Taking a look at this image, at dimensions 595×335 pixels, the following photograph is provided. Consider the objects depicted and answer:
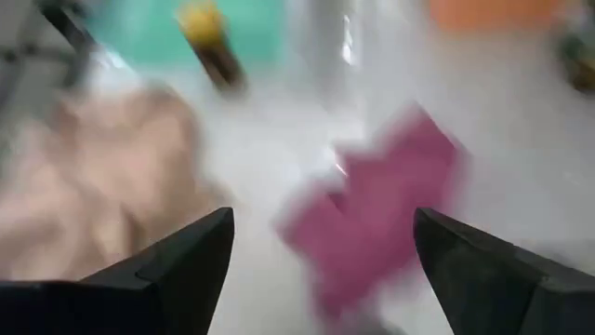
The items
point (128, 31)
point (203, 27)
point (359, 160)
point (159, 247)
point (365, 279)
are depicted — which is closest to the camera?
point (159, 247)

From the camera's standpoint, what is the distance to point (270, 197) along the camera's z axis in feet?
1.172

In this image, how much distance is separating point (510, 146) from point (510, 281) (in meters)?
0.360

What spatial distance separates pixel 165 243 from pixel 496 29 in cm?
50.8

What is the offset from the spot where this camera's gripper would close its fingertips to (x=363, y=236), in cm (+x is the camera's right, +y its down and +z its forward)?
(5.2, 4.6, 18.2)

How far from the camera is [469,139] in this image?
0.362 meters

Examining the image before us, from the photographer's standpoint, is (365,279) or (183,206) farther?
(183,206)

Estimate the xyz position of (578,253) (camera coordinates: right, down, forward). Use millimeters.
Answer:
(287, 86, 306)

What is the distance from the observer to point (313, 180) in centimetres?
36.1

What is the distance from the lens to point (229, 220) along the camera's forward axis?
3.92 inches

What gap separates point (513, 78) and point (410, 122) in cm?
15.3

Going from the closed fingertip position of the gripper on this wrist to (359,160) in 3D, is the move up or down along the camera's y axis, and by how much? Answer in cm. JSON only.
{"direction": "up", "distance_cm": 3.0}

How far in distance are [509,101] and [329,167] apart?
0.244 meters

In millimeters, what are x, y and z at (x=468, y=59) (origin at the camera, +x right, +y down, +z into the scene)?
(230, -151, 407)

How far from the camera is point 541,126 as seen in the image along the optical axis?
361mm

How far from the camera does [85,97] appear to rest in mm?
439

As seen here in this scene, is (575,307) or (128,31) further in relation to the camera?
(128,31)

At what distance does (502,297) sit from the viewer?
6.6 centimetres

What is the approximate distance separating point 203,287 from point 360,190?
0.856 ft

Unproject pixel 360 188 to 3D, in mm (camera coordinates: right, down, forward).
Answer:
(65, 20, 325)

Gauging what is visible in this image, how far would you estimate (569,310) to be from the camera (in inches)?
2.05

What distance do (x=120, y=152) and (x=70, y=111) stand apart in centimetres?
8.0

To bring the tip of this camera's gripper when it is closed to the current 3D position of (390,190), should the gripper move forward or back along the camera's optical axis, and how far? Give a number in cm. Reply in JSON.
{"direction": "forward", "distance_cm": 20.0}

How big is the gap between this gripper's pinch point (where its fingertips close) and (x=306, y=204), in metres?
0.236

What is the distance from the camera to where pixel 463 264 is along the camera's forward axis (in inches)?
3.08

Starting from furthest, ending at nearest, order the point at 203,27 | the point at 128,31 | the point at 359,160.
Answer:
the point at 128,31, the point at 359,160, the point at 203,27

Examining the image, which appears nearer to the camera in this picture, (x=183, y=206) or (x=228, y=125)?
(x=183, y=206)
